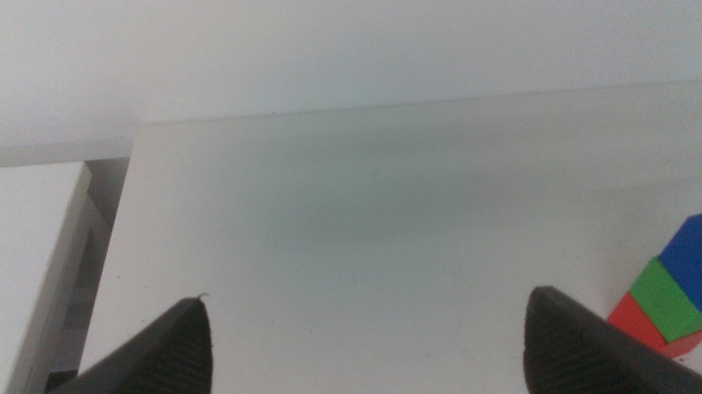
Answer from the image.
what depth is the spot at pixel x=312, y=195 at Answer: 58.1 cm
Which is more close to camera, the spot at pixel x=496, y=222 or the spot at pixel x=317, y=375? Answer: The spot at pixel x=317, y=375
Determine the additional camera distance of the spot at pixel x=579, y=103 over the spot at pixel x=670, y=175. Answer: 9.0 cm
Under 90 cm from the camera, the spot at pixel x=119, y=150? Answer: Yes
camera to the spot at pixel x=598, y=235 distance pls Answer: 51.9 cm
